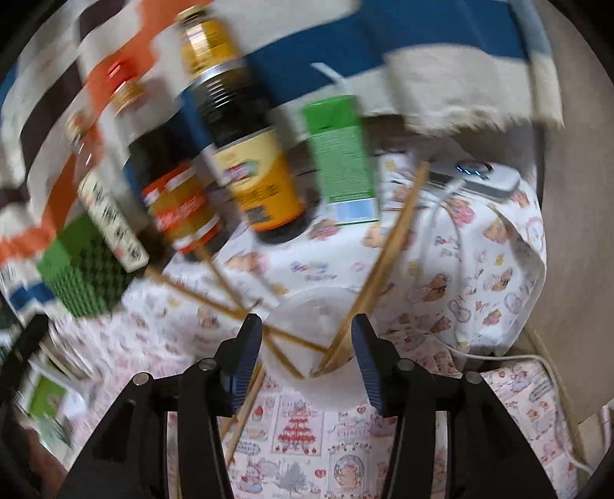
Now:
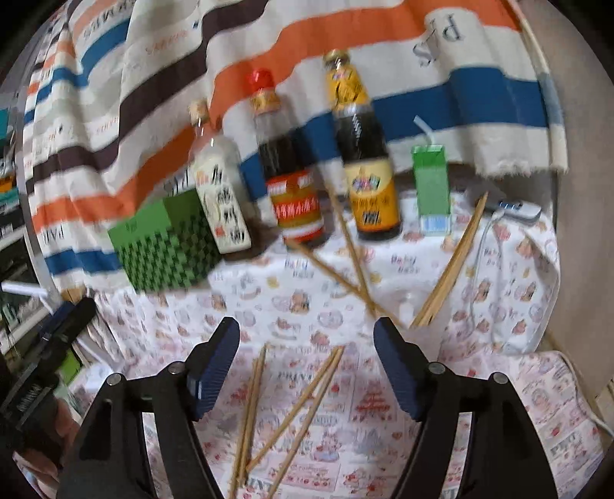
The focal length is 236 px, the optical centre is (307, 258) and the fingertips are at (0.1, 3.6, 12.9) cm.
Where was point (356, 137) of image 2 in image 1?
[218, 111]
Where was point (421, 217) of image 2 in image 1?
[333, 202]
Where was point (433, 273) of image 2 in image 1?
[357, 276]
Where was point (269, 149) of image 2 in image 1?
[137, 152]
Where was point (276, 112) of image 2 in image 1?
[141, 104]
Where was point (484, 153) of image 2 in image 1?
[417, 94]
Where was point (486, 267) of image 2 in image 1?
[440, 259]
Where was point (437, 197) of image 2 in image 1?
[349, 172]
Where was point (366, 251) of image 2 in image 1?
[259, 258]
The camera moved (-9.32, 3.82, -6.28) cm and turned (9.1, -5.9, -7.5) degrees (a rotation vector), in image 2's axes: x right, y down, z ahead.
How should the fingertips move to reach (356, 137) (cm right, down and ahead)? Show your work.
In image 1: (218, 111)
Lens distortion: too large to triangulate
Estimated depth ≈ 23.3 cm
Right of the camera ≈ 5.4 cm
Down from the camera ≈ -13.4 cm
From the fingertips = (right, down, depth) - fingertips = (5.4, -13.4, 23.3) - (0.1, 3.6, 12.9) = (5.3, -17.0, 10.4) cm
Between the fingers? no
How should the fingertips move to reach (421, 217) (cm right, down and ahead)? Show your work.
In image 1: (333, 202)
Lens distortion: too large to triangulate
Estimated depth ≈ 25.8 cm
Right of the camera ≈ 13.7 cm
Down from the camera ≈ -5.0 cm
From the fingertips = (right, down, depth) - fingertips = (13.7, -5.0, 25.8) - (0.1, 3.6, 12.9) = (13.6, -8.6, 12.9) cm
Between the fingers? no
